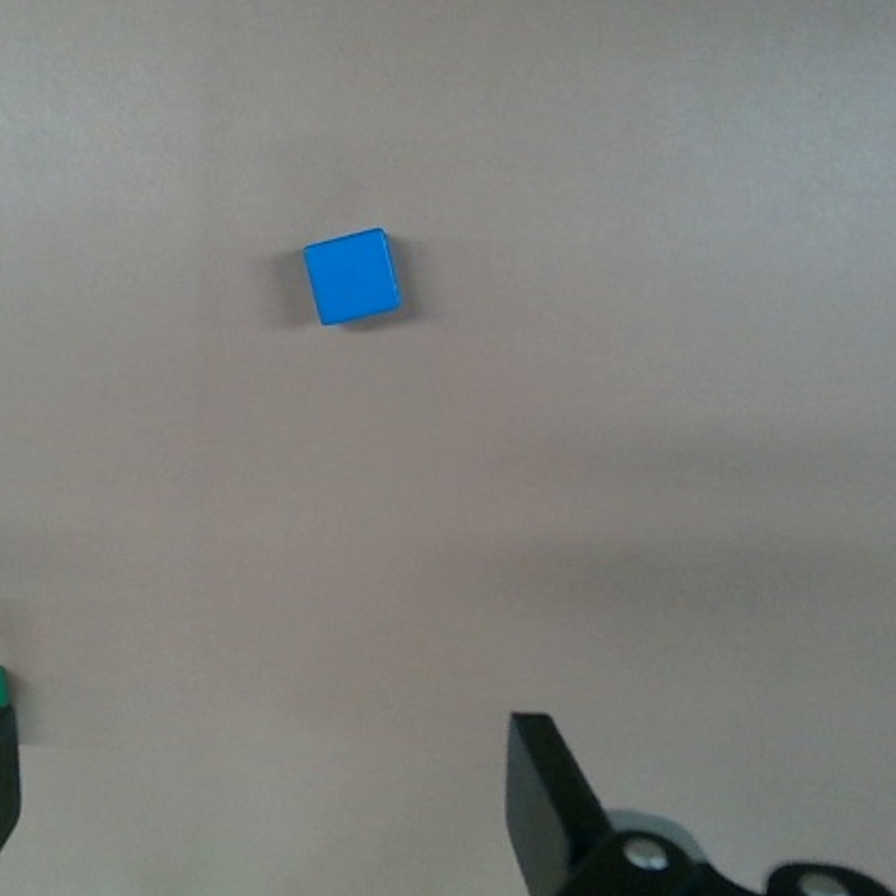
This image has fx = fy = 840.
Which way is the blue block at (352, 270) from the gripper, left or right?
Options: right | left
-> right
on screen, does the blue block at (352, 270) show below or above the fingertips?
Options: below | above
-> above
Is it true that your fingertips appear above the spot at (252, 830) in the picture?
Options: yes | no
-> yes
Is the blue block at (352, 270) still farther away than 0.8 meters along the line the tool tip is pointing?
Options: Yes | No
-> No
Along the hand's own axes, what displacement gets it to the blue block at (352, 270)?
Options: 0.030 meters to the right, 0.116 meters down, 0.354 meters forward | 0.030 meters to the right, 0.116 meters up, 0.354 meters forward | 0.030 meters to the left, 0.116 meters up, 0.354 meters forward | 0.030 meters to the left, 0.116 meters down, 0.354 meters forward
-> 0.030 meters to the right, 0.116 meters up, 0.354 meters forward
